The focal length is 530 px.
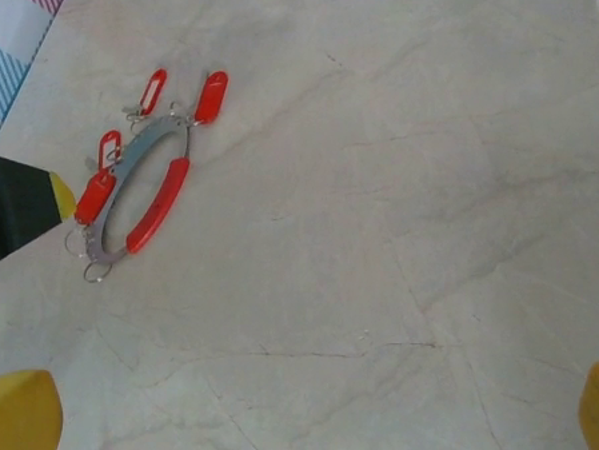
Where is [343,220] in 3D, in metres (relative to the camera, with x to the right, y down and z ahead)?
(0.025, -0.002, 0.293)

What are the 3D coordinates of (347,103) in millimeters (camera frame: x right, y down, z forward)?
(30, -76, 322)

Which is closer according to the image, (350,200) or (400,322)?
(400,322)

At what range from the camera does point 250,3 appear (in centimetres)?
43.0

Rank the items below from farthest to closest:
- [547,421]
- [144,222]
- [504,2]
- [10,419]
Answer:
[144,222], [504,2], [547,421], [10,419]

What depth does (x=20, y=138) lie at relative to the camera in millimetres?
615

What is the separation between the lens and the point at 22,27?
73.1 cm

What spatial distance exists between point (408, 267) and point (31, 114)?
545 mm

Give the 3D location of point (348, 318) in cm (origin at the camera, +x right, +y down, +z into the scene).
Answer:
(2.5, 4.7, 27.0)

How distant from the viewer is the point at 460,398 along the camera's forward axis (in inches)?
8.81

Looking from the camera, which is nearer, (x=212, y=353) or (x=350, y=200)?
(x=350, y=200)

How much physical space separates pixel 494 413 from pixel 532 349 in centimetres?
3.0

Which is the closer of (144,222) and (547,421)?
(547,421)

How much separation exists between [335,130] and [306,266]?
0.087 meters

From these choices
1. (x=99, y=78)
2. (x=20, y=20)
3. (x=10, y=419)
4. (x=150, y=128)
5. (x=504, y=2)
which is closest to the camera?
(x=10, y=419)

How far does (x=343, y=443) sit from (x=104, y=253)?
0.850 feet

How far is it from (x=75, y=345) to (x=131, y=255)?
0.080 m

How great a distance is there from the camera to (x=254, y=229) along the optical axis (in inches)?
13.09

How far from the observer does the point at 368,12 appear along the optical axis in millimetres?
341

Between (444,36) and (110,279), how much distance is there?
0.968 ft

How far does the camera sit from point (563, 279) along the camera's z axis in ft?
0.706

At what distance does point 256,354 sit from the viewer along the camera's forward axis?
0.974 feet

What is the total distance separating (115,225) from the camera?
0.428 metres
